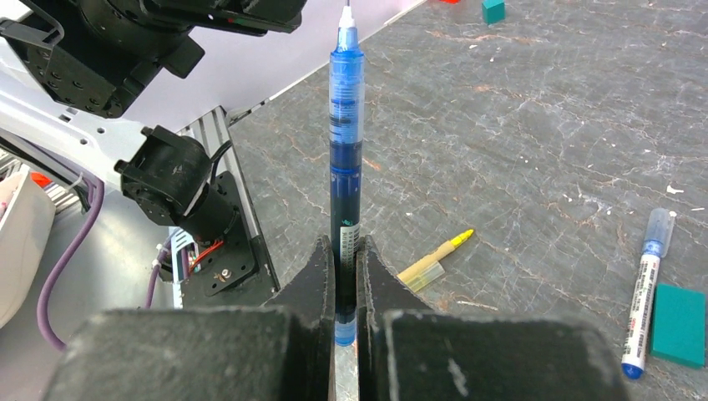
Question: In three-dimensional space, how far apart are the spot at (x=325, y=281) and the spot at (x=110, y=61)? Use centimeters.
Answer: 22.1cm

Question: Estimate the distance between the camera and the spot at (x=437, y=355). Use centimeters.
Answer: 3.2cm

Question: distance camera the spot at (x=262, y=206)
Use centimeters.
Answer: 48.0cm

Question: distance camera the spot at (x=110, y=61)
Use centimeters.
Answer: 22.4cm

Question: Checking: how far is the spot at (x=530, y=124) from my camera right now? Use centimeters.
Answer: 39.3cm

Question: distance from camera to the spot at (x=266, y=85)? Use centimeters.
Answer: 70.2cm

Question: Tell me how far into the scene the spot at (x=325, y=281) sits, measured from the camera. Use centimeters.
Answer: 9.6cm

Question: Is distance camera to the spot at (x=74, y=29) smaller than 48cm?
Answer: Yes

